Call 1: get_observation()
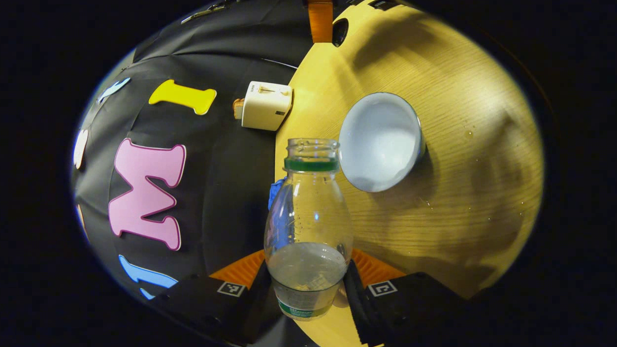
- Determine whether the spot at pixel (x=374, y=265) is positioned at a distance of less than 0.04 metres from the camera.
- No.
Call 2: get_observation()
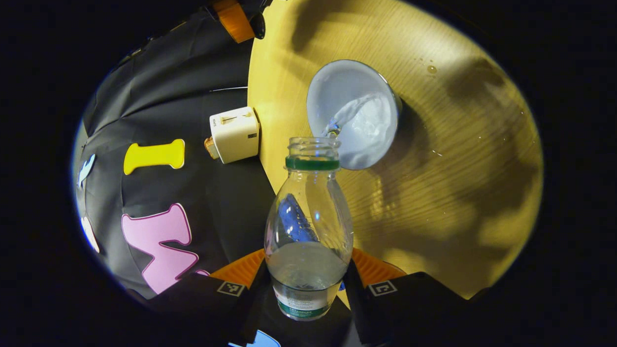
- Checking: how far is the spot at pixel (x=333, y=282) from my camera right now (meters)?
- 0.078 metres.
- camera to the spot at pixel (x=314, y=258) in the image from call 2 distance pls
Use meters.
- 0.078 metres.
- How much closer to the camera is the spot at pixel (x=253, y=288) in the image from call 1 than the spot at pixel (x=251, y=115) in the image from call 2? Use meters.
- 0.408 metres.
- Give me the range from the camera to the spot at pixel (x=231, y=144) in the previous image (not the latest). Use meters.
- 0.498 metres.
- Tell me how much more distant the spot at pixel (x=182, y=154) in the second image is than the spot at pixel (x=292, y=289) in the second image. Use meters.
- 0.327 metres.
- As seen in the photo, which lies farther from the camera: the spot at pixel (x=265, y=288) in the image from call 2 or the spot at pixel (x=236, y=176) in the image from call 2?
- The spot at pixel (x=236, y=176) in the image from call 2.
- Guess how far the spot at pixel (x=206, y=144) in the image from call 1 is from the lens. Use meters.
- 0.445 metres.
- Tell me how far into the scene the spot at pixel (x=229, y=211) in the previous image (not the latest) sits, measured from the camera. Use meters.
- 0.429 metres.
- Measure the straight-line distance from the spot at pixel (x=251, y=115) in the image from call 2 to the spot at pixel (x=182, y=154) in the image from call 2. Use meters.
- 0.280 metres.
